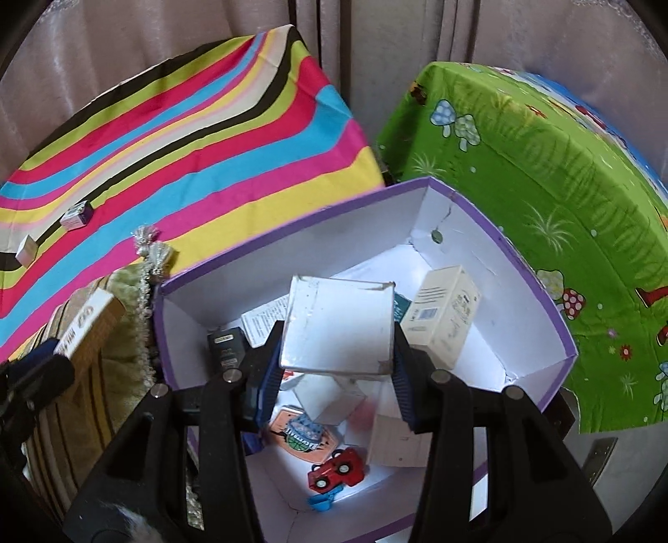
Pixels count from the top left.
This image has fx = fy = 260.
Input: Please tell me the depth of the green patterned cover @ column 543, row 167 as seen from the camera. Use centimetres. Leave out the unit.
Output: 25.0
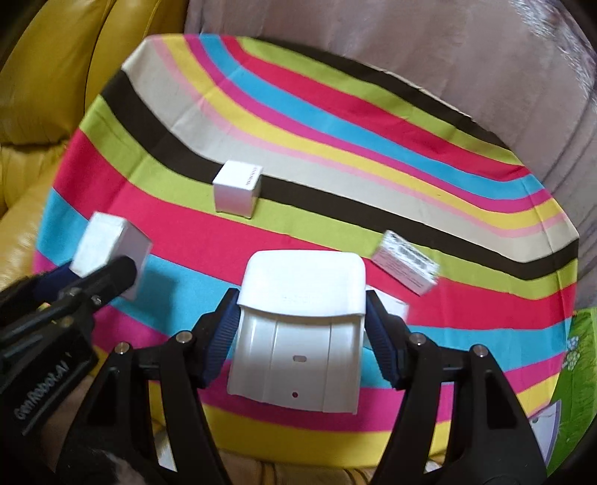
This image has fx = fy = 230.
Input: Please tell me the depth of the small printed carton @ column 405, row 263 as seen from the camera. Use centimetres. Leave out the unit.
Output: 21.2
